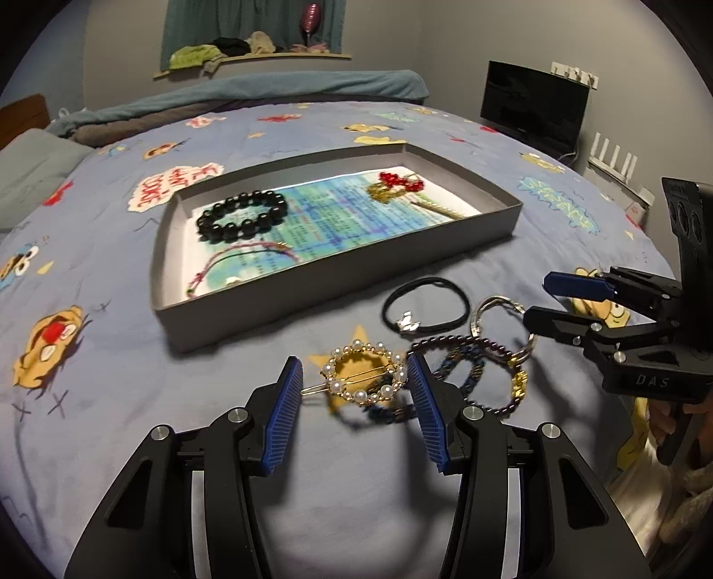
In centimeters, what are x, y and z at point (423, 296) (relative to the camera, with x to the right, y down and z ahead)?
(4.4, 0.1, 17.7)

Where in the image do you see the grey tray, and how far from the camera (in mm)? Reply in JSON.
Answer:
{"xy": [338, 276], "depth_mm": 156}

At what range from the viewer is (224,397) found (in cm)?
12.0

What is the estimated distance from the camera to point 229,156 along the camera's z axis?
38.7 cm

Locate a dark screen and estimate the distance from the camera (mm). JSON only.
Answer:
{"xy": [534, 103], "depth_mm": 1026}

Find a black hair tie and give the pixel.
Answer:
(428,283)

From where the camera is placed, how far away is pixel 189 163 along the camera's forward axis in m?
0.373

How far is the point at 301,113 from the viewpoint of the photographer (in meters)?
0.707

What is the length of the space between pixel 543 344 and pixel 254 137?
0.602 m

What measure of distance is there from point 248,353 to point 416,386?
90 millimetres

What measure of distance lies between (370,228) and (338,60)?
95.87 inches

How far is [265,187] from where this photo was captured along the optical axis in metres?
0.278

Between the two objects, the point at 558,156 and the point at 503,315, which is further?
the point at 558,156

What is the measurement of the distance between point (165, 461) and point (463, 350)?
155 millimetres

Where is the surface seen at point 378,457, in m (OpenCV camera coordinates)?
(0.010, 0.076, 0.112)

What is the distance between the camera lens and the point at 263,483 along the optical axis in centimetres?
9.7

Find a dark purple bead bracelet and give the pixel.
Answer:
(463, 341)

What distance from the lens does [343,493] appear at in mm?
99

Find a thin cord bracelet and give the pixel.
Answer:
[240,262]

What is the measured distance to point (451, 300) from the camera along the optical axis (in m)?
0.176

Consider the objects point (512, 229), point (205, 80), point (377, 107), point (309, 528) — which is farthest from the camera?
point (205, 80)

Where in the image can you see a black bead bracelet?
(243, 218)

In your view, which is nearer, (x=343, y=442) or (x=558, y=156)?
(x=343, y=442)
